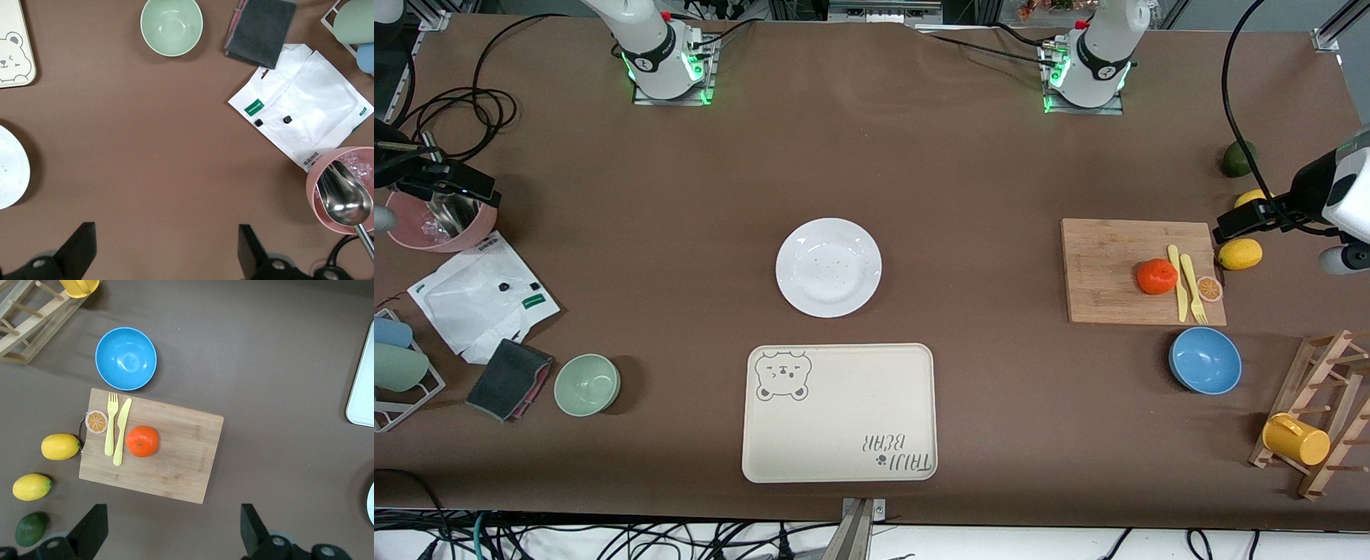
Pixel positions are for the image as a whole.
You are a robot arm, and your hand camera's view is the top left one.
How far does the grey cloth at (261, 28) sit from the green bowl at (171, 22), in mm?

~189 millimetres

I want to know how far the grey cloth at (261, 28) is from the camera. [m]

~0.507 metres

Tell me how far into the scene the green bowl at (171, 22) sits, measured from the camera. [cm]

~50.5 centimetres

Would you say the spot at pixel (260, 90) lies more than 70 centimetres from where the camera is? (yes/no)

no

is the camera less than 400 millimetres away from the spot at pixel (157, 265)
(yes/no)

no

